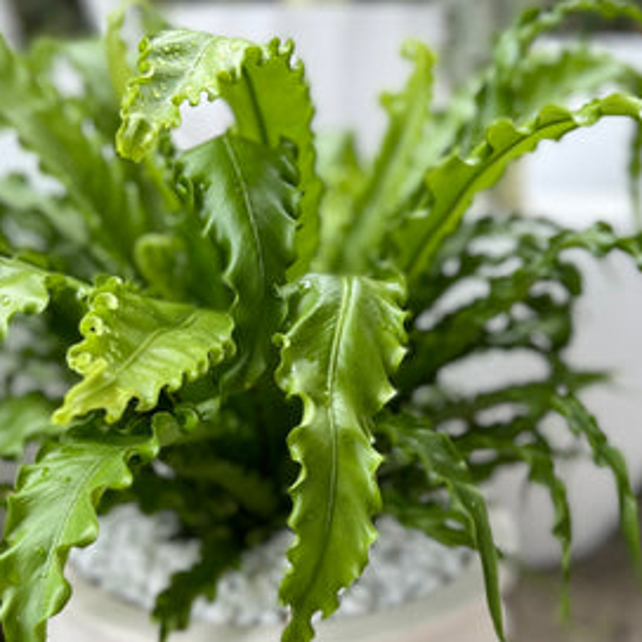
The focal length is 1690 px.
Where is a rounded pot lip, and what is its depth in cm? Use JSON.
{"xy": [267, 633], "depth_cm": 86.2}
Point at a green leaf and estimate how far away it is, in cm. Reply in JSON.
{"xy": [48, 551], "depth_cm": 74.1}
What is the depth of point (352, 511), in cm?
73.4
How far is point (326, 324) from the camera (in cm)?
76.9
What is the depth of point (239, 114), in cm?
83.4
